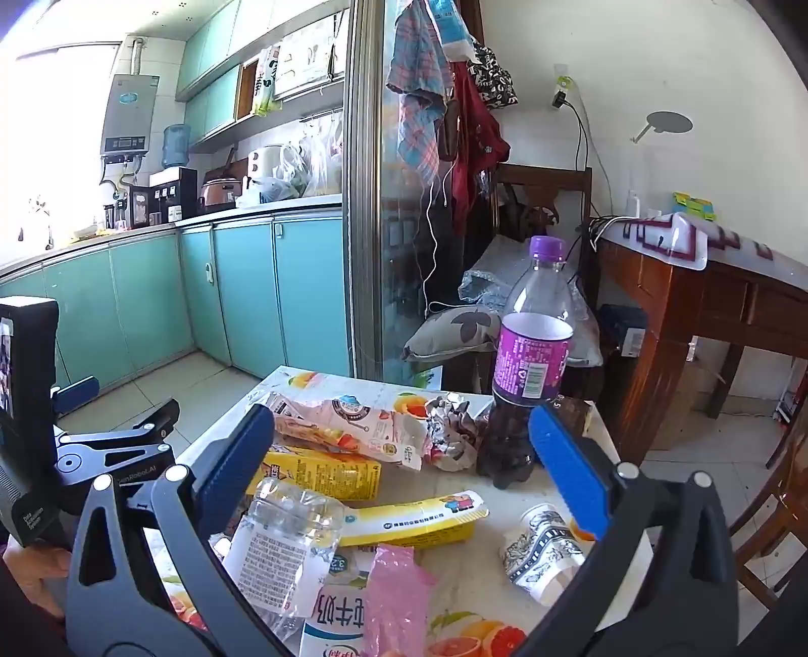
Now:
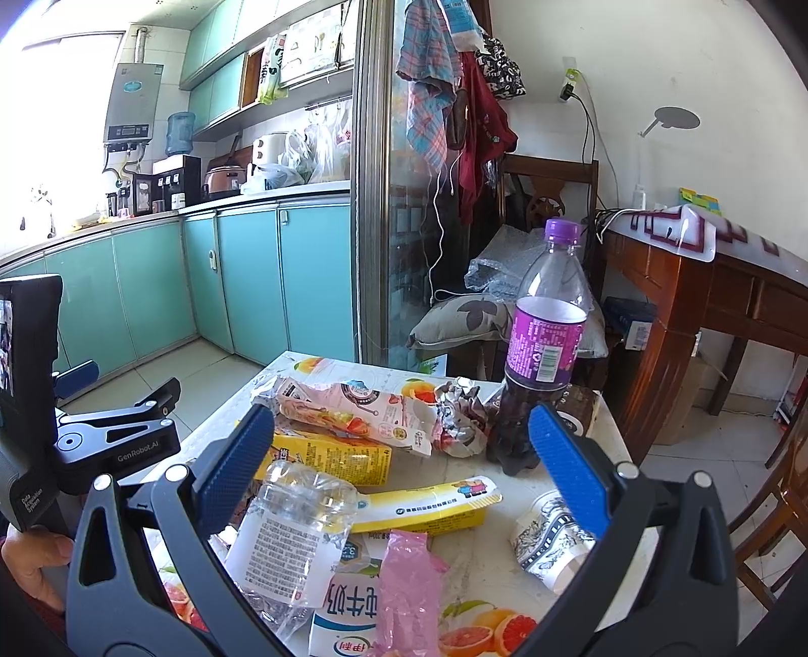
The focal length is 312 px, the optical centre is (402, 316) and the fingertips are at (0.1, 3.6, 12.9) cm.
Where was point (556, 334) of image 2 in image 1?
[541, 352]
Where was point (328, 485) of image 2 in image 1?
[316, 501]
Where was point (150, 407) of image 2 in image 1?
[148, 430]
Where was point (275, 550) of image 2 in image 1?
[264, 562]
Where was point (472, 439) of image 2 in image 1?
[461, 453]
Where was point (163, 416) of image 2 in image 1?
[161, 439]
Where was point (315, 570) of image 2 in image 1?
[303, 581]
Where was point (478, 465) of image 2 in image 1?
[469, 479]
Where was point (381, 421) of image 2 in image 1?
[371, 437]
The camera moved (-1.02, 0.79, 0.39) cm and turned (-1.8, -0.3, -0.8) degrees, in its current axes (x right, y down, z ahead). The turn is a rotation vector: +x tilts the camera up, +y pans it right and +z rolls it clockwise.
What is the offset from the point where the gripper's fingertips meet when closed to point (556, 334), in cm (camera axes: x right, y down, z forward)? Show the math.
In image 1: (541, 352)
Lens distortion: too large to triangulate
Estimated depth ~ 21.7 cm
Right of the camera ~ 11.8 cm
Down from the camera ~ 1.4 cm
Offset = (right, down, depth) - fingertips = (11.8, 1.4, 21.7) - (0.1, 3.6, 12.9) = (11.7, -2.2, 8.8) cm
If I closed now, would that point be between the fingertips? no
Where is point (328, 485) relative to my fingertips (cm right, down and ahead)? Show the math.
In image 1: (316, 501)
Lens distortion: too large to triangulate
Estimated depth ~ 15.8 cm
Right of the camera ~ -4.3 cm
Down from the camera ~ 9.8 cm
Offset = (right, down, depth) - fingertips = (-4.3, 9.8, 15.8) - (0.1, 3.6, 12.9) = (-4.4, 6.2, 2.9) cm
If I closed now, would that point be between the fingertips? no
